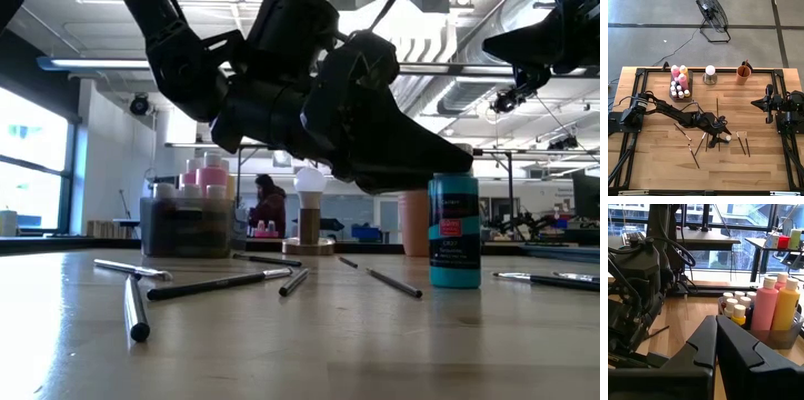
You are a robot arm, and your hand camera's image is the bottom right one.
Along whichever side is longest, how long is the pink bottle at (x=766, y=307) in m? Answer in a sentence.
I'd guess 0.129 metres.
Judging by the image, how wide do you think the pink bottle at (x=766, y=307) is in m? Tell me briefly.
0.047 metres wide.
